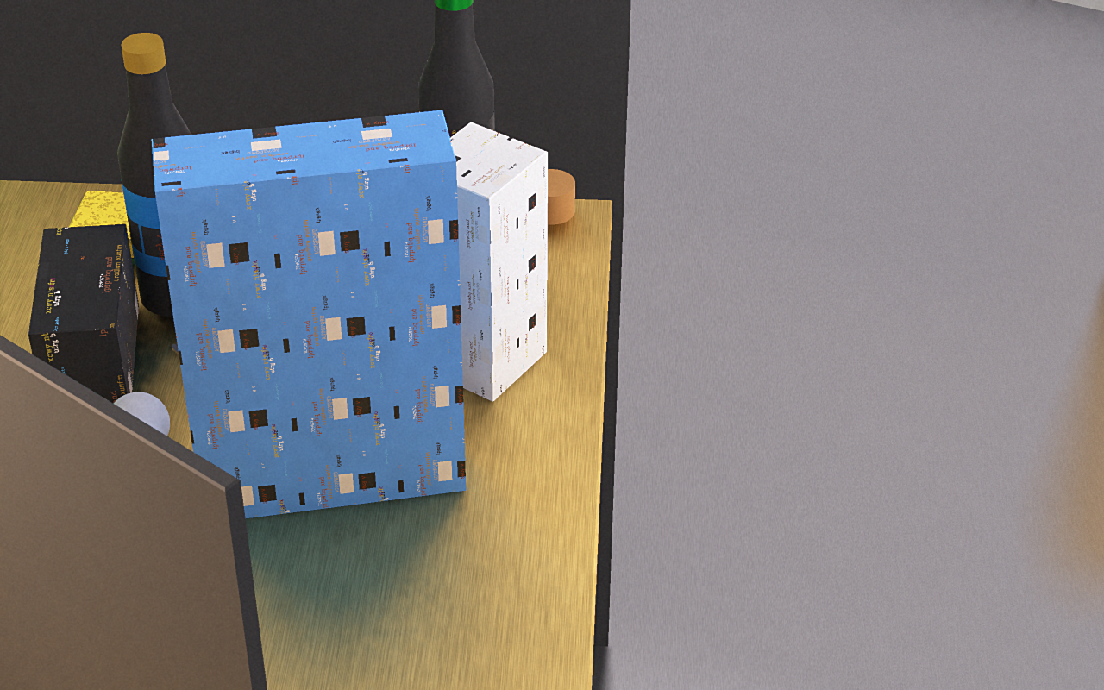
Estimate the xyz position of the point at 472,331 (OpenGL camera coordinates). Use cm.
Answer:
(-5.9, 1.0, -147.5)

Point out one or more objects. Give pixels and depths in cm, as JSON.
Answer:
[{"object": "box", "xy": [318, 307], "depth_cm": 130.2}]

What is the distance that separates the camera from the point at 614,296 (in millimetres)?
2201

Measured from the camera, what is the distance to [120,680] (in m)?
0.898

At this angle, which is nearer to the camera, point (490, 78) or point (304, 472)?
point (304, 472)

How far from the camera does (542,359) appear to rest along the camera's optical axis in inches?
60.82

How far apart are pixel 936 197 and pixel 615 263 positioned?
129.9 centimetres

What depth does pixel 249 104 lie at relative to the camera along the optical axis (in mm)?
2064

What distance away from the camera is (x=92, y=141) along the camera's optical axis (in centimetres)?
210.3

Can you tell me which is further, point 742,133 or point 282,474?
point 742,133

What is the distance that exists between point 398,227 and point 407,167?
4.5 centimetres

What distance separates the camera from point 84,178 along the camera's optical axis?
213.4 centimetres

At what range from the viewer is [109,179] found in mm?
2133

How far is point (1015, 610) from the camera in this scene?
2617mm

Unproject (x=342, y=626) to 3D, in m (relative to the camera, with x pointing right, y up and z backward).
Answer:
(-0.139, -0.187, -1.331)

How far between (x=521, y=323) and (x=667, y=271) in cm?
169.0

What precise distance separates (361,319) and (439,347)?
0.194 ft

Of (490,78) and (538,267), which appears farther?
(490,78)
